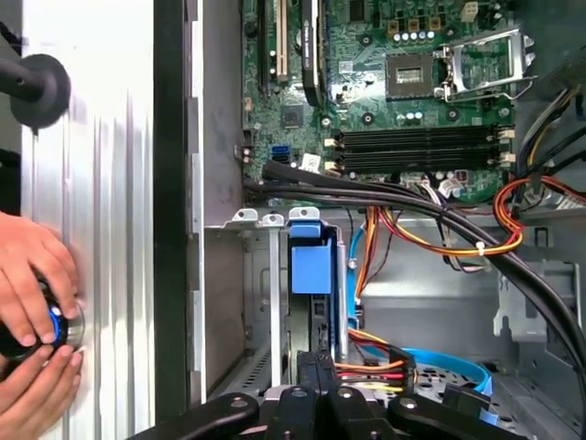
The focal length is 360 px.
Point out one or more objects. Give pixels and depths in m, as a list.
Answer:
- green motherboard (385, 102): 0.334 m
- disk (311, 270): 0.200 m

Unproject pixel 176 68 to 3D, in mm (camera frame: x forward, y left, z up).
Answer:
(199, 65, 86)

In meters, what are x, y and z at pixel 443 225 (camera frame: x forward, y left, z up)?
(0.271, -0.113, -0.001)

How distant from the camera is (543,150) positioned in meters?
0.309

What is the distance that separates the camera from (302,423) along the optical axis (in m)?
0.094

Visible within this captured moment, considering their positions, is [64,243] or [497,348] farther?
[64,243]

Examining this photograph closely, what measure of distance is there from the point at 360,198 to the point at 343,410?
7.28 inches

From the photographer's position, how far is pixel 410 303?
343 millimetres

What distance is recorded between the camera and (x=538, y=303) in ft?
0.721

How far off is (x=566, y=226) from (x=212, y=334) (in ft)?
0.843

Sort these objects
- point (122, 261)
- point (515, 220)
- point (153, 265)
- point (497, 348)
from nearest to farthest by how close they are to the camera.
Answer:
point (153, 265), point (515, 220), point (497, 348), point (122, 261)

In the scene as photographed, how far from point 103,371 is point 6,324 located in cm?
10.5

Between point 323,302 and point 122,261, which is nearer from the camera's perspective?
point 323,302

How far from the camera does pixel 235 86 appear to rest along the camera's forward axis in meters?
0.341

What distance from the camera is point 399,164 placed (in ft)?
1.063

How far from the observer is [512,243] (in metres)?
0.242

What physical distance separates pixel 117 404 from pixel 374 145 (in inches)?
14.94

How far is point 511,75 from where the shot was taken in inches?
11.96
